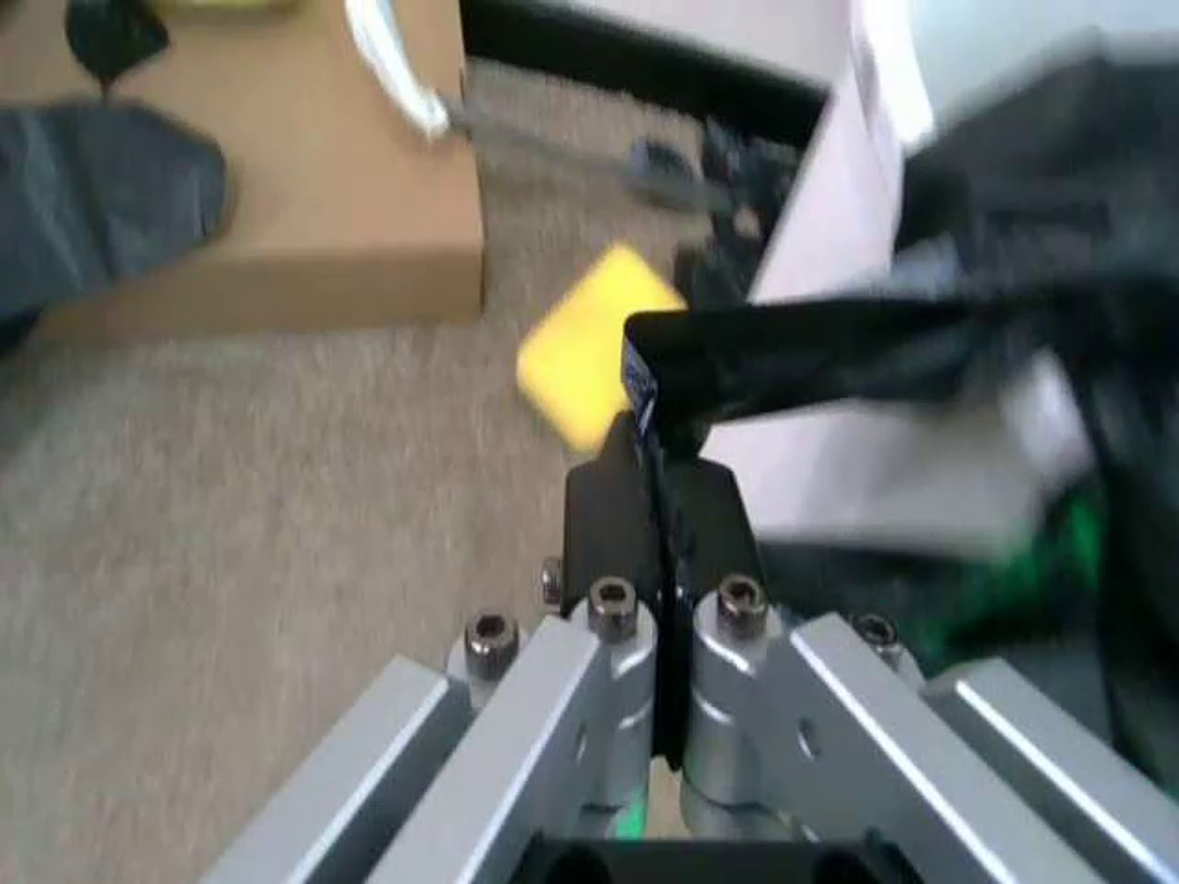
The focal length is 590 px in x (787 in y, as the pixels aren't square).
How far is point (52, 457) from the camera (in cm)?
31.3
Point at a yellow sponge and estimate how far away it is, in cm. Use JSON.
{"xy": [571, 358], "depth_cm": 37.9}
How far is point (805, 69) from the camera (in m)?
0.477
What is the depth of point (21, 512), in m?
0.300
